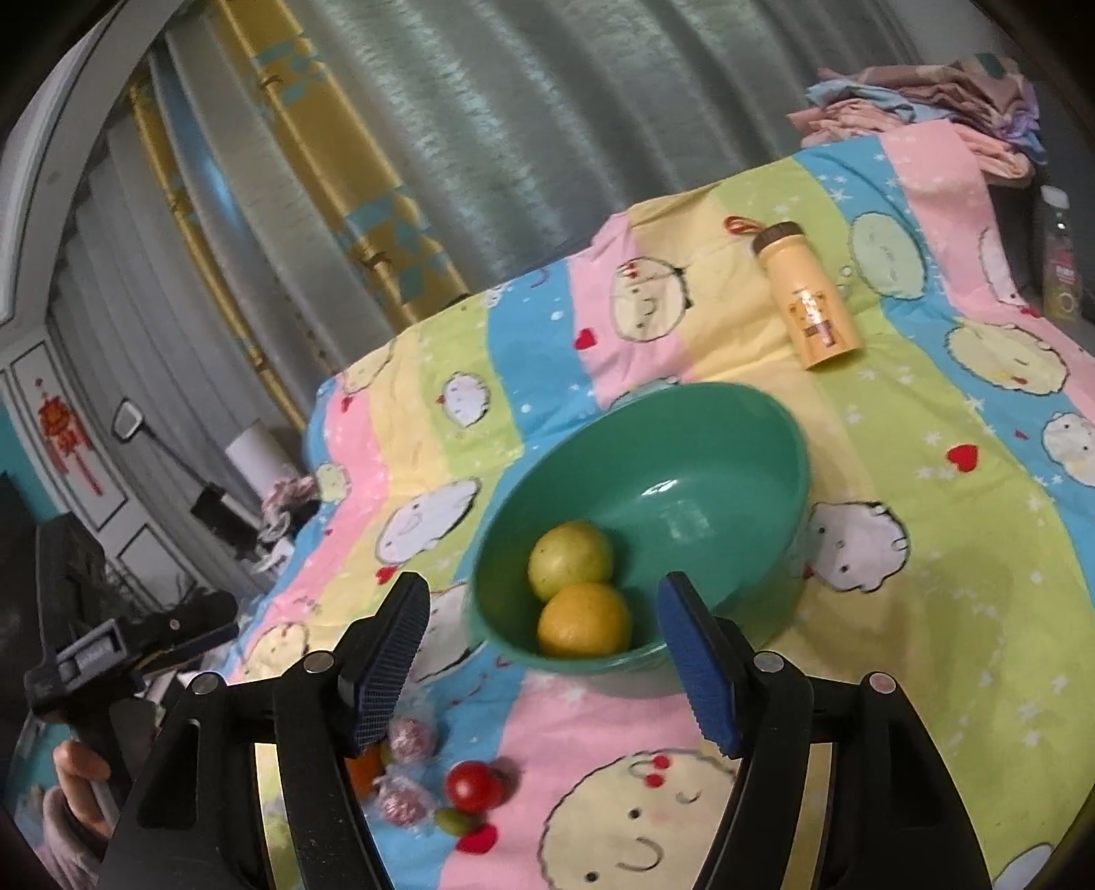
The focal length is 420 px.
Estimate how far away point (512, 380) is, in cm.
53.3
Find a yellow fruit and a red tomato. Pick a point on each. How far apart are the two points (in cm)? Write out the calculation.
Yellow fruit: at (587, 619), depth ≈ 21.5 cm
Red tomato: at (473, 786), depth ≈ 17.7 cm
Difference in the image plane ≈ 10.8 cm
Depth difference = 21.5 - 17.7 = 3.8 cm
Distance = √(difference in the image plane² + depth difference²) = √(10.8² + 3.8²) = 11.4 cm
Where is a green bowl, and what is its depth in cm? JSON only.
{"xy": [693, 477], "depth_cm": 29.8}
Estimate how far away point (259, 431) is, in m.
1.099
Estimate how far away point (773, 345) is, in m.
0.401
